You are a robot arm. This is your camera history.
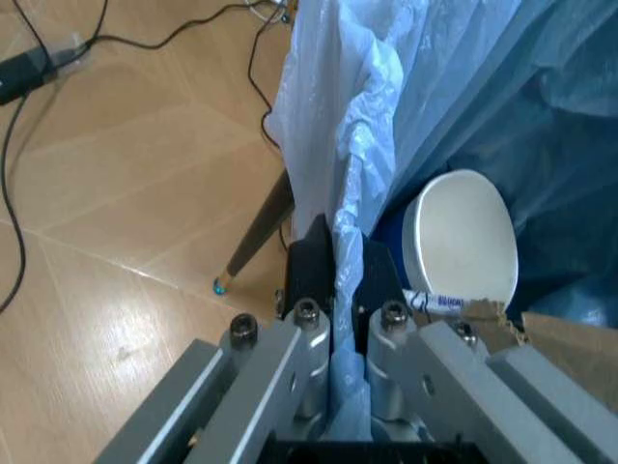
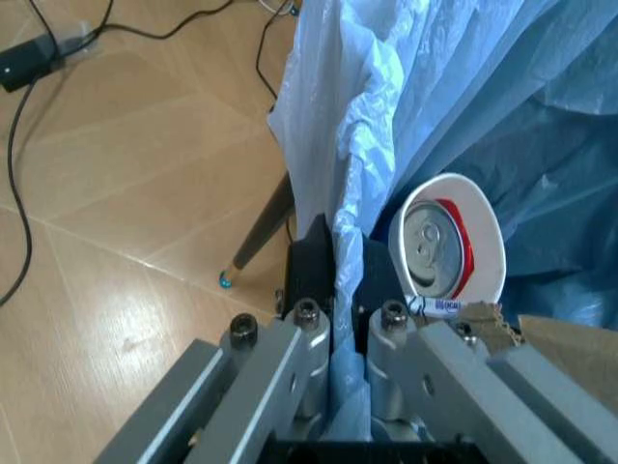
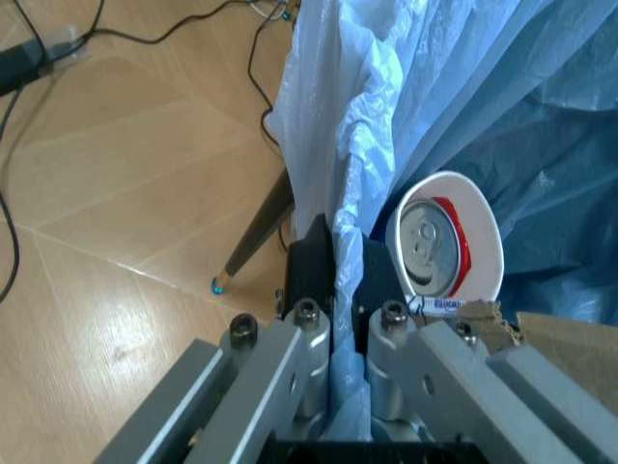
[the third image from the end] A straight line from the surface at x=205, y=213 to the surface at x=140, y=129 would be 23 cm long.
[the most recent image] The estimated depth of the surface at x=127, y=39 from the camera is 80 cm.
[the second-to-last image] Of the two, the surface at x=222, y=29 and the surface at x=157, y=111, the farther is the surface at x=222, y=29.
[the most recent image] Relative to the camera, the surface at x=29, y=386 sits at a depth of 55 cm.
